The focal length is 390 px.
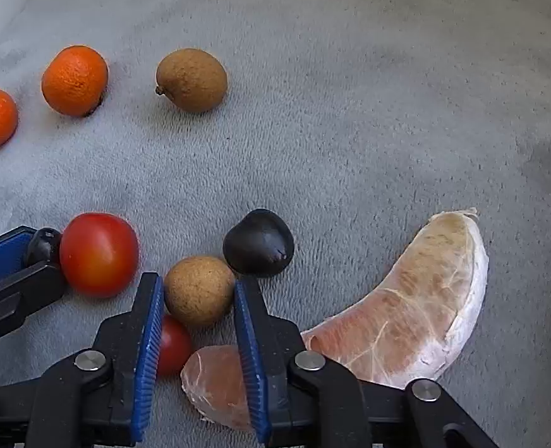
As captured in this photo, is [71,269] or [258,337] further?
[71,269]

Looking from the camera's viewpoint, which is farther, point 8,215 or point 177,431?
point 8,215

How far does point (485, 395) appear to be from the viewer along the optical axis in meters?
0.110

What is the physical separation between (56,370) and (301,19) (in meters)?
0.170

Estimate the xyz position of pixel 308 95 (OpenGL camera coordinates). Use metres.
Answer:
(0.015, 0.052, -0.155)

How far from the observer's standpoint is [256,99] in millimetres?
159

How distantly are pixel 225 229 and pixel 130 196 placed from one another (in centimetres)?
4.6

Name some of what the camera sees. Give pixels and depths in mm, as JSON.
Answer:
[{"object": "small round brown fruit", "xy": [199, 294], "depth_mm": 120}, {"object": "small red tomato", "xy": [174, 345], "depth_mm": 123}]

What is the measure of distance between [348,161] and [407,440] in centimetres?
10.1

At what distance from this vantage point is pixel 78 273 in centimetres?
12.9

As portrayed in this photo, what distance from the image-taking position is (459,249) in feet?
0.368

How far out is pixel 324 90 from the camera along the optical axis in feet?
0.506

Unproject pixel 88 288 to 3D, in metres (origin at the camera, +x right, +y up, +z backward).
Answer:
(-0.068, -0.025, -0.132)

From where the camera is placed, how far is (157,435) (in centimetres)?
12.4

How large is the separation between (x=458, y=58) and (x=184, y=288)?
143mm

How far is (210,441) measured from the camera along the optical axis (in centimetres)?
12.1

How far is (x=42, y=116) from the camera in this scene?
7.32 inches

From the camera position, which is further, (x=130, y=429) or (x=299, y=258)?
(x=299, y=258)
